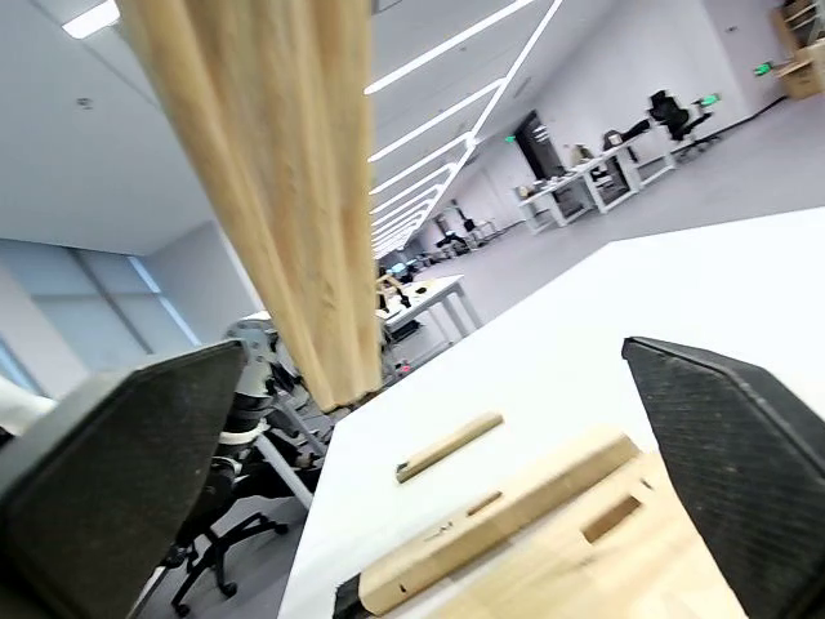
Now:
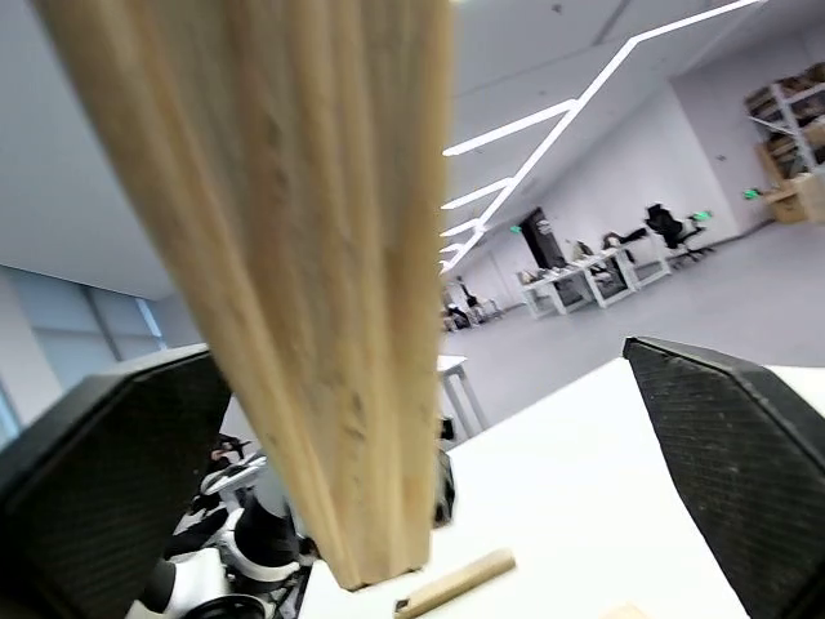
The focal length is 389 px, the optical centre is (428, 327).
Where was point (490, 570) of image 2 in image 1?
[480, 427]
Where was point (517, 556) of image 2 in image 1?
[504, 414]
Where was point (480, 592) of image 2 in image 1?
[471, 447]
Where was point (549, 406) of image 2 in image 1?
[542, 295]
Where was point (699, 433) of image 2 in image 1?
on the gripper
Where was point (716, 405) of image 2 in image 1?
on the gripper
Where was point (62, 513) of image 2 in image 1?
on the gripper
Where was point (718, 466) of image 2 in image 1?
on the gripper
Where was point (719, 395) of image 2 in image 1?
on the gripper
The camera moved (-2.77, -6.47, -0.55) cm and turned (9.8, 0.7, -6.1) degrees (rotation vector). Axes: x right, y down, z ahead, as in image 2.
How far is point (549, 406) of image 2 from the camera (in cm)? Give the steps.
Same point in image 1: (542, 295)
Lens distortion: small
Without the rotation = (542, 295) rotated by (-9.8, -0.7, 6.1) degrees = (536, 374)
Disparity in y = 374 - 406 = -32 px
Pixels from centre = 374 - 327 = 47 px
Depth = (focal length × move down - pixels from centre × move ahead) / disparity = (389 × (-6.47) - 47 × (-0.55)) / (-32) = (-2516.83 - (-25.85)) / (-32) = -2490.98 / (-32) = 77.8 cm
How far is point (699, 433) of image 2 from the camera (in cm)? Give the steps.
Same point in image 1: it moves with the camera, so can't triangulate
Depth by eye ≈ 7.0 cm
